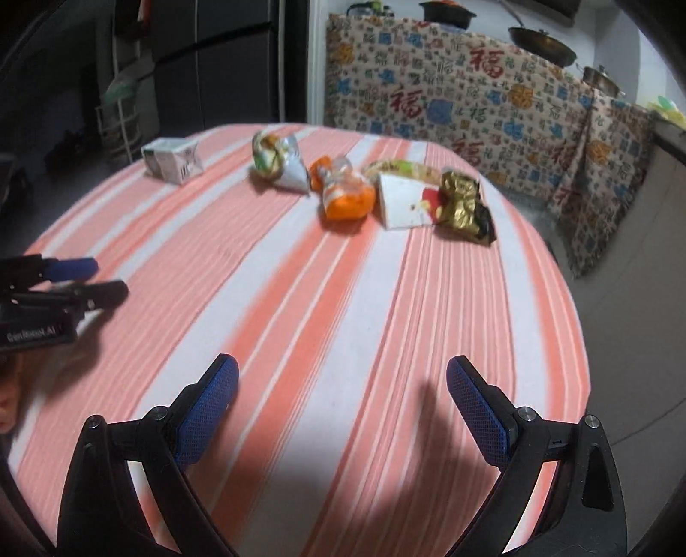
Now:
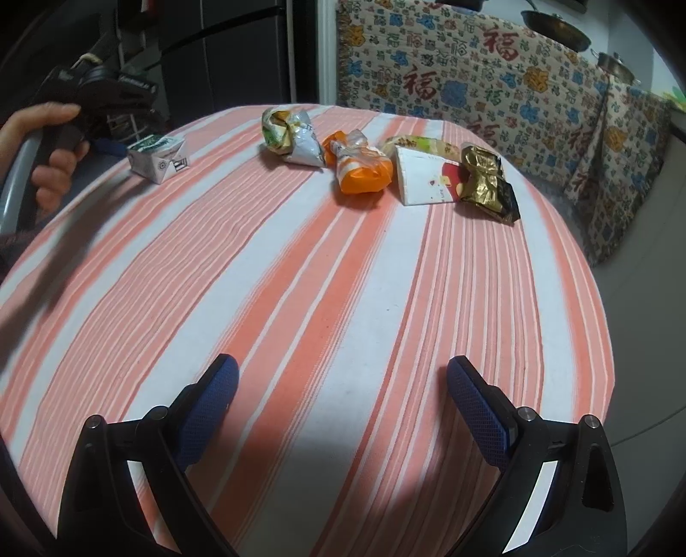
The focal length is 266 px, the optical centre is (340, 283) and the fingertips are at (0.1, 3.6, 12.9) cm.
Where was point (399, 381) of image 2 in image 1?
[379, 393]
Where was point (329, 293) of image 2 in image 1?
[315, 313]
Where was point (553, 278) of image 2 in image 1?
[528, 296]
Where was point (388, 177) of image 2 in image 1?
[371, 204]
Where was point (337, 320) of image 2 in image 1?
[322, 338]
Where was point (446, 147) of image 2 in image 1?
[428, 171]
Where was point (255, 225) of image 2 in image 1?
[246, 248]
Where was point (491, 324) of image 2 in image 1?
[465, 340]
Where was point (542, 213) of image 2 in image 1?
[519, 233]
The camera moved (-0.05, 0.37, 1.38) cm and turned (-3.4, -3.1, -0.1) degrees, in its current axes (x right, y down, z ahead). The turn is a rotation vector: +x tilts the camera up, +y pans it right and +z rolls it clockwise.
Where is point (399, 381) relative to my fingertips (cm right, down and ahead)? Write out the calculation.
In image 1: (379, 393)
Lens distortion: small
Corrected for the turn = (379, 393) rotated by (3.4, 3.1, 0.1) degrees = (393, 376)
Disparity in x = 393 − 399 = -6 px, too small to triangulate
Depth by eye ≈ 11.2 cm
Right of the camera ≈ 2.7 cm
Down from the camera ≈ 4.4 cm
Offset = (right, down, depth) − fingertips = (2.7, 4.4, 11.2) − (0.1, 3.6, 12.9) = (2.6, 0.8, -1.7) cm
Between the fingers? maybe
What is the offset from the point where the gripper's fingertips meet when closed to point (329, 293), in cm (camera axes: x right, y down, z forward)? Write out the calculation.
In image 1: (315, 313)
Lens distortion: small
Corrected for the turn = (315, 313) rotated by (3.4, 3.1, 0.1) degrees = (330, 297)
Disparity in y = 297 − 293 = 4 px, too small to triangulate
Depth by eye ≈ 14.4 cm
Right of the camera = (x − centre x) × depth / focal length = (329 − 340) × 14.4 / 266 = -0.6 cm
Down from the camera = (y − centre y) × depth / focal length = (293 − 283) × 14.4 / 266 = 0.5 cm
Offset = (right, down, depth) − fingertips = (-0.6, 0.5, 14.4) − (0.1, 3.6, 12.9) = (-0.7, -3.1, 1.5) cm
Between the fingers? no
